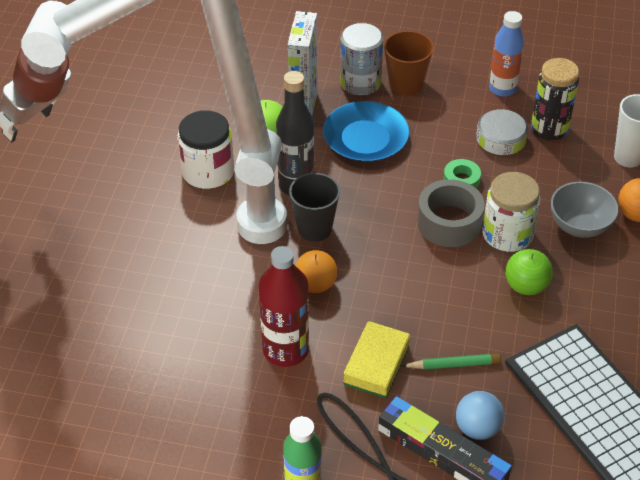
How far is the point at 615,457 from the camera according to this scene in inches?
65.36

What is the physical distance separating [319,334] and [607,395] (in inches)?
16.77

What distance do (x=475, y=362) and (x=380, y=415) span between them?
180 mm

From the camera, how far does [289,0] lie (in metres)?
2.354

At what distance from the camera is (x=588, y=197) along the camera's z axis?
197.8 cm

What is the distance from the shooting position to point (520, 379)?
1757 millimetres

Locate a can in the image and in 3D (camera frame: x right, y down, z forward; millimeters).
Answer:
[502, 132], at (308, -181, 2058)

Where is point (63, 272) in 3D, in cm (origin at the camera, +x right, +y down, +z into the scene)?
(-40.0, 5.1, 190.2)

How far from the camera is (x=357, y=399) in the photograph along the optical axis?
1.744 metres

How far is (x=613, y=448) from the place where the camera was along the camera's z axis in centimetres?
167.3

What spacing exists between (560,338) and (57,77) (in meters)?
0.815

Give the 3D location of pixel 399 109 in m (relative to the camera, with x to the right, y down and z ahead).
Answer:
(0.140, -0.230, 2.148)

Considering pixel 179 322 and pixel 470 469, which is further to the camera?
pixel 179 322

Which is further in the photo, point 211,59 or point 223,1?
point 211,59

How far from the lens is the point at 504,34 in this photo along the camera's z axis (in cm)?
208.2

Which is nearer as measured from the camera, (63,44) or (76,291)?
(63,44)

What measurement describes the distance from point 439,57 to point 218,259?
618mm

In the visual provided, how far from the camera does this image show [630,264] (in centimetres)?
191.0
